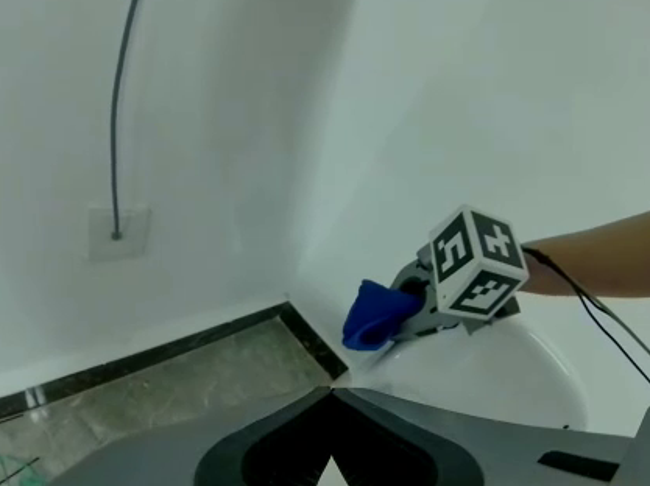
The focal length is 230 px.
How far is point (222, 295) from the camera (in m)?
0.58
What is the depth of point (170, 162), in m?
0.27
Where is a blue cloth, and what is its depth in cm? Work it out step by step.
Location: (379, 310)
Edges: (373, 349), (390, 289)
Size in the image = sqrt((390 - 373)^2 + (349 - 289)^2) = 62 px
Real size ≈ 7.9 cm
Distance from the camera = focal length * real size / size in the image = 230 * 7.9 / 62 = 29.3 cm
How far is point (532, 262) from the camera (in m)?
0.20
